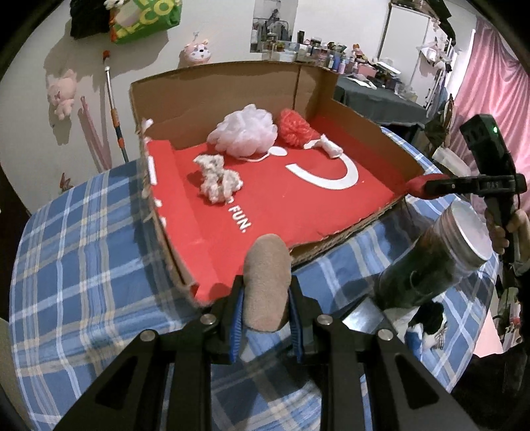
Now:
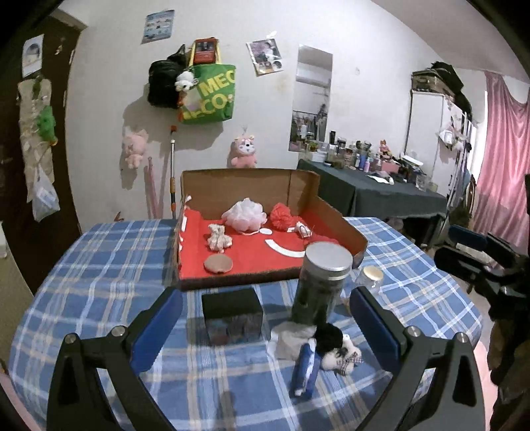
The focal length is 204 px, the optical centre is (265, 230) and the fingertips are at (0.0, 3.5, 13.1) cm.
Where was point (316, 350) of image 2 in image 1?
[422, 336]
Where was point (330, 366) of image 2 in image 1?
[429, 345]
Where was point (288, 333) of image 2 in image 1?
[394, 323]
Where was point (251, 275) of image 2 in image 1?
[317, 246]
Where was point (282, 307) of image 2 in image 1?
[362, 282]
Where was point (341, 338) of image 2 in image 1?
[441, 314]
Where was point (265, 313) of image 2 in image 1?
[347, 299]
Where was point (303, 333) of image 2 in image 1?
[404, 319]
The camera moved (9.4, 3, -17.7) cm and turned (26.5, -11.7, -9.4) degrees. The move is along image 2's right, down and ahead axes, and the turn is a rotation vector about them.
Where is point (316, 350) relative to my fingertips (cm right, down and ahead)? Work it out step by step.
In image 1: (422, 336)
Lens distortion: too large to triangulate
Depth by eye: about 21.8 cm
Right of the camera: about 6.4 cm
Down from the camera: about 15.1 cm
From the fingertips = (right, down, depth) - fingertips = (6.4, 15.1, 21.8) - (0.0, 3.5, 13.1) = (6.4, 11.6, 8.7) cm
Between the fingers? no
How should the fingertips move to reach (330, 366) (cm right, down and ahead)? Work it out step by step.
In image 1: (429, 345)
Lens distortion: too large to triangulate
Depth by eye: about 20.4 cm
Right of the camera: about 8.1 cm
Down from the camera: about 17.1 cm
From the fingertips = (right, down, depth) - fingertips = (8.1, 17.1, 20.4) - (0.0, 3.5, 13.1) = (8.1, 13.6, 7.3) cm
Between the fingers? no
